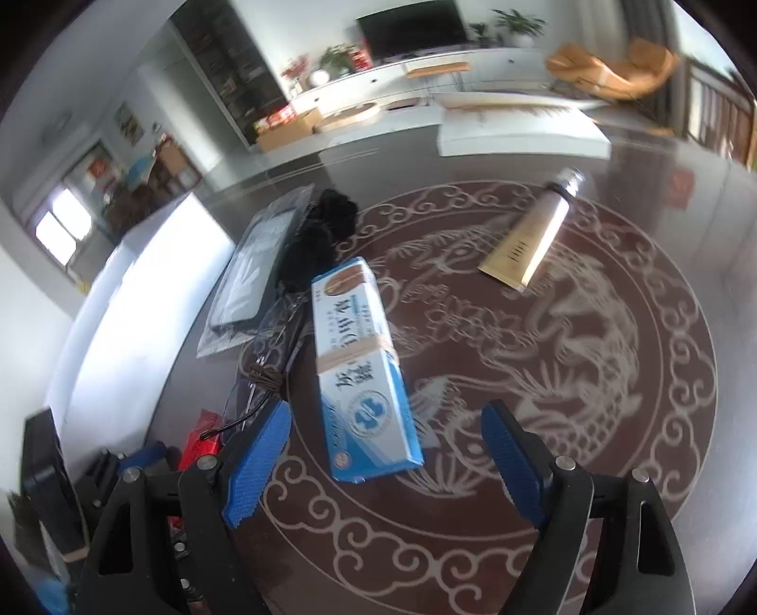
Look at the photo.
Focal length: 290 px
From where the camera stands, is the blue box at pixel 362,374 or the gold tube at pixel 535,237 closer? blue box
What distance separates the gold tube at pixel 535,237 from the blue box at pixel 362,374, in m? 0.188
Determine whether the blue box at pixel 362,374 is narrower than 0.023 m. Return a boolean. false
